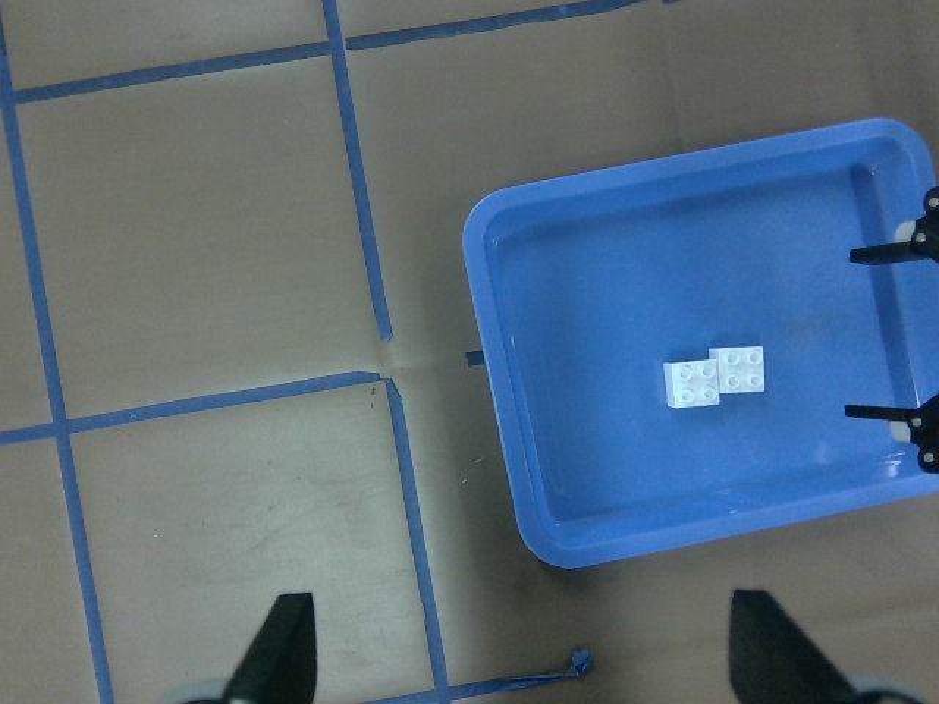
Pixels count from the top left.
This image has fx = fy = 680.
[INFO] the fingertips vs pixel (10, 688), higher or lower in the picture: higher
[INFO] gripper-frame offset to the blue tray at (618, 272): 9.4 cm right; 8.2 cm up; 34.8 cm forward
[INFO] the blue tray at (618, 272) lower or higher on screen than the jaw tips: higher
